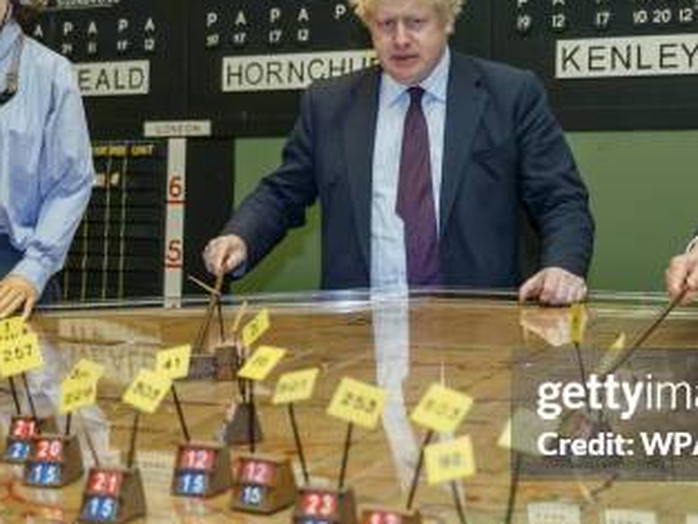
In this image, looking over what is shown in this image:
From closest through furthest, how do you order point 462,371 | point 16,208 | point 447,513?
point 447,513, point 462,371, point 16,208

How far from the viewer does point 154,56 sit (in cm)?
385

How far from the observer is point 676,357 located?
1.54 meters

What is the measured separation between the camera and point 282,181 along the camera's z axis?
2671 mm

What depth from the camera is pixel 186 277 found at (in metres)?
3.78

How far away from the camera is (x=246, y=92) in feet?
12.2

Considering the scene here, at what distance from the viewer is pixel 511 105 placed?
8.33ft

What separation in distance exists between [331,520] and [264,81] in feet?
9.53

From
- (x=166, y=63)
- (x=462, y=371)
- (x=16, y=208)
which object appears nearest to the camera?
(x=462, y=371)

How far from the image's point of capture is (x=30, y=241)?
2.23 metres

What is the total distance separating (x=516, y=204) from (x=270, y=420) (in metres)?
1.40

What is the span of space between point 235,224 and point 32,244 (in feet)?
1.51

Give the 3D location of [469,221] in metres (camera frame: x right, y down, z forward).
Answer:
(0.23, -0.08, 2.50)

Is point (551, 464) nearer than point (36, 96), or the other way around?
point (551, 464)

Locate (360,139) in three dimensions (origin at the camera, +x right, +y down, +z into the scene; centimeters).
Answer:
(2, -24, 254)

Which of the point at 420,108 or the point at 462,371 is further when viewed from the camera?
the point at 420,108

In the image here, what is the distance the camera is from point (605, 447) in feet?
3.60

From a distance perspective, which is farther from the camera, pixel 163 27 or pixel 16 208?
pixel 163 27

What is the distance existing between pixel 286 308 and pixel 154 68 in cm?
181

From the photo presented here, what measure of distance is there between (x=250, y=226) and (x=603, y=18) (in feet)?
3.88

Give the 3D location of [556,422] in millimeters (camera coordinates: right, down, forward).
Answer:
(188, 145, 1171)

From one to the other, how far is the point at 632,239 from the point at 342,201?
3.12 feet

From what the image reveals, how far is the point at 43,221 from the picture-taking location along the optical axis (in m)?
2.24
